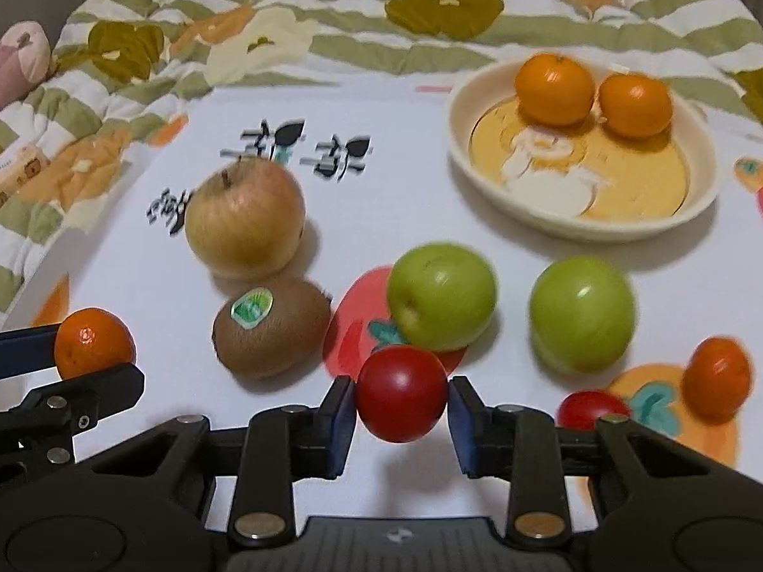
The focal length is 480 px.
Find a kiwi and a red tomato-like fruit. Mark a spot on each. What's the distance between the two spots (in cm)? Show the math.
Kiwi: at (271, 329), depth ≈ 22.1 cm
Red tomato-like fruit: at (402, 393), depth ≈ 13.2 cm
Difference across the image ≈ 6.1 cm
Depth difference = 22.1 - 13.2 = 8.9 cm
Straight-line distance = √(difference across the image² + depth difference²) = √(6.1² + 8.9²) = 10.8 cm
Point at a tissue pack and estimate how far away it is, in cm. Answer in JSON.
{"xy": [8, 176], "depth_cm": 64.9}
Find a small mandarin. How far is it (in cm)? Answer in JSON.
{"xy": [717, 378], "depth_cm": 18.3}
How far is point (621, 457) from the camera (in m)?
0.07
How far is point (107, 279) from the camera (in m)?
0.30
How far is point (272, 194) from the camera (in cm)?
24.8
